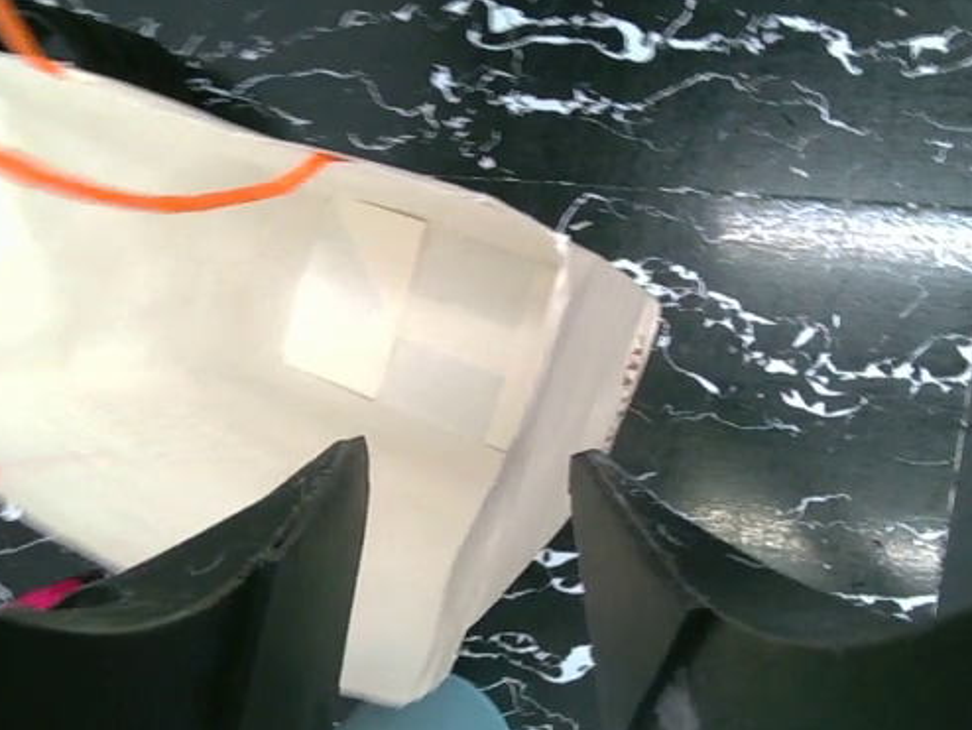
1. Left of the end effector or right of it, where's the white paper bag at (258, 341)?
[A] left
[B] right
A
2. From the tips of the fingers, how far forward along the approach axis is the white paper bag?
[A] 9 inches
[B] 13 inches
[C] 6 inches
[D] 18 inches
A
